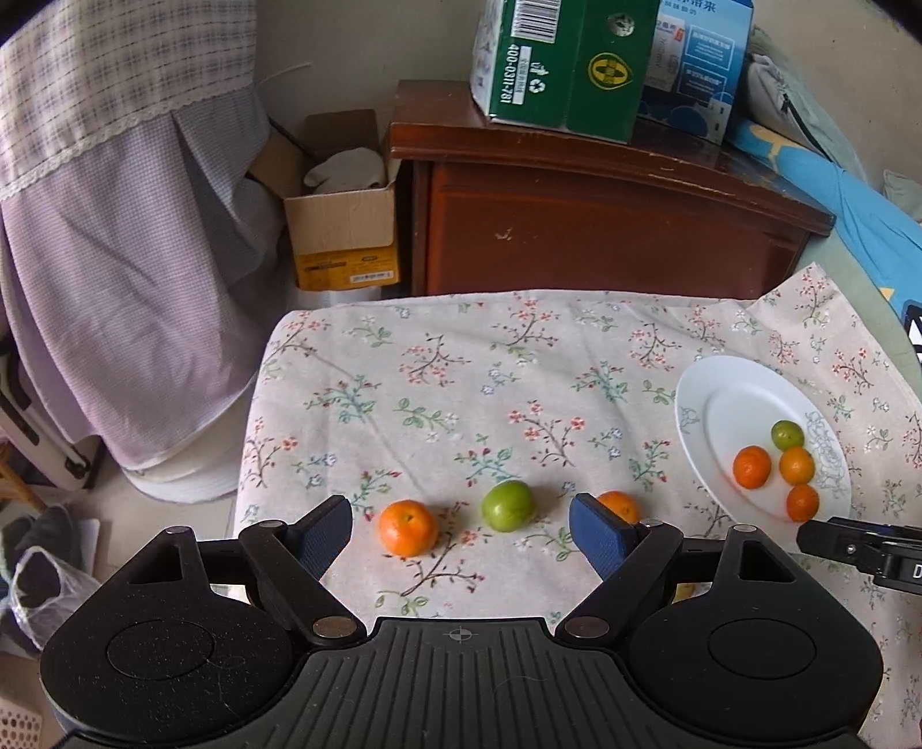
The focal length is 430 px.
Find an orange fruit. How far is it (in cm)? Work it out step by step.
Location: (408, 529)
Edges: (394, 502), (420, 555)
Apparent size = sqrt((420 - 394)^2 + (555 - 502)^2) = 59 px
Real size ≈ 3.2 cm
Depth = focal length * real size / apparent size = 430 * 3.2 / 59 = 23.3 cm
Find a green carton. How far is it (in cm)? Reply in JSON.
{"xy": [552, 63], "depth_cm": 23.3}
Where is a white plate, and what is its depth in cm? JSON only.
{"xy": [731, 401], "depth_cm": 33.3}
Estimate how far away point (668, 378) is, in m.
0.351
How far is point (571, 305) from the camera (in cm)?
39.0
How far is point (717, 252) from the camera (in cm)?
37.8
